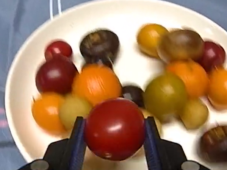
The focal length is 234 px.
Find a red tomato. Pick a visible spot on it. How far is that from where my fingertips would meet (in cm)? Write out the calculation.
Where the fingertips would meet: at (113, 124), depth: about 13.1 cm
Red tomato: at (114, 129), depth: about 10.3 cm
Forward = object depth - fingertip depth = 10.3 - 13.1 = -2.8 cm
Right of the fingertips: about 0.1 cm
Down from the fingertips: about -0.5 cm
Total distance = sqrt(forward^2 + right^2 + down^2) = sqrt((-2.8)^2 + 0.1^2 + (-0.5)^2) = 2.8 cm
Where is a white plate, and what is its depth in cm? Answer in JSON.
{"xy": [133, 13], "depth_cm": 30.1}
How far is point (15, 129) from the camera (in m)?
0.17
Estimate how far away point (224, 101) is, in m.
0.20
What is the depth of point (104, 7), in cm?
29.5
